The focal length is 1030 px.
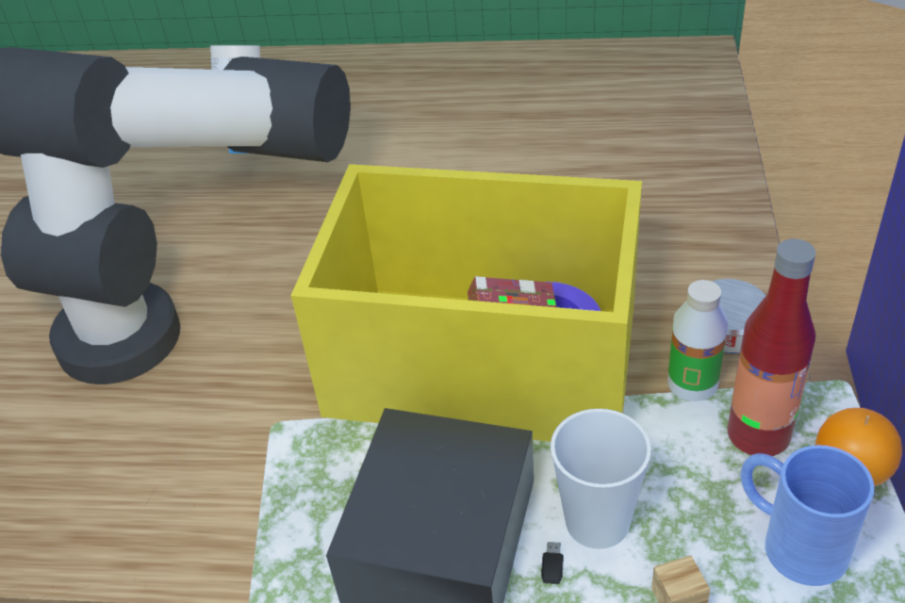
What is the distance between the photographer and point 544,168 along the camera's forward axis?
1.324m

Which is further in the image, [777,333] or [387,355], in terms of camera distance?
[387,355]

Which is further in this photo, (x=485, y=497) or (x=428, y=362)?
(x=428, y=362)

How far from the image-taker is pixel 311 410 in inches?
41.51

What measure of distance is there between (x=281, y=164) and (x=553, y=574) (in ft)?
2.346

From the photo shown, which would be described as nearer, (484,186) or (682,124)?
(484,186)

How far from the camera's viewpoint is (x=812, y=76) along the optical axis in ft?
8.803

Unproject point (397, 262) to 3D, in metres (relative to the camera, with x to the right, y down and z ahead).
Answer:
(-0.061, -0.043, 1.135)

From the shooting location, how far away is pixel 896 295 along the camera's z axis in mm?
1683

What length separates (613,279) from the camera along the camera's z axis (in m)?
1.091

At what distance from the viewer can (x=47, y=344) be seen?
45.45 inches

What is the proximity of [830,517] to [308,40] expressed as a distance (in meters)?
1.105

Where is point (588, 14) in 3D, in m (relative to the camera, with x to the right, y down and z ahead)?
(0.202, -0.425, 1.523)

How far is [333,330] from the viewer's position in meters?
0.949

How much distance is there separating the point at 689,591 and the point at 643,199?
1.839ft

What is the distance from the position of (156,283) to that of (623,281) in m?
0.588

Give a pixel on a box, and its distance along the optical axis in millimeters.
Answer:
(434,513), 860 millimeters

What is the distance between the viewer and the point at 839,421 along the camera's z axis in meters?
0.915

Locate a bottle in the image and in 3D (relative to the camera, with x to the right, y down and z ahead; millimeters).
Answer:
(698, 343), at (231, 39, 968)
